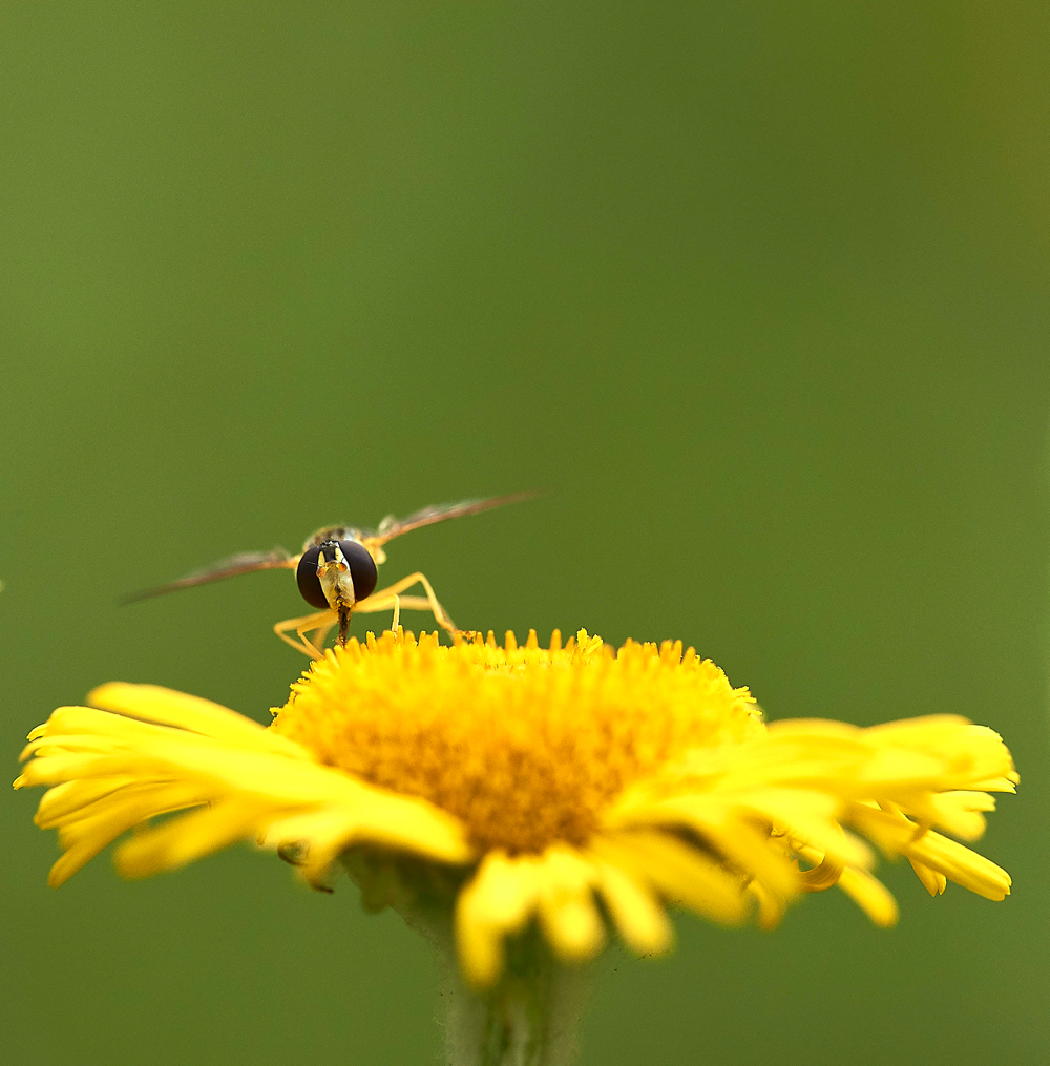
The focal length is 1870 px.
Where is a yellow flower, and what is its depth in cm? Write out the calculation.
Pixel: (530, 788)
Opposite edges: (29, 766), (985, 810)
Span in pixels = sqrt((985 - 29)^2 + (810 - 766)^2) = 957 px
Real span: about 2.7 cm
Distance from the camera = focal length * real span / span in pixels = 1870 * 2.7 / 957 = 5.3 cm
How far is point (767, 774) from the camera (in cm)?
5.0
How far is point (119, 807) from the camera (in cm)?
5.5
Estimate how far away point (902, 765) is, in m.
0.050
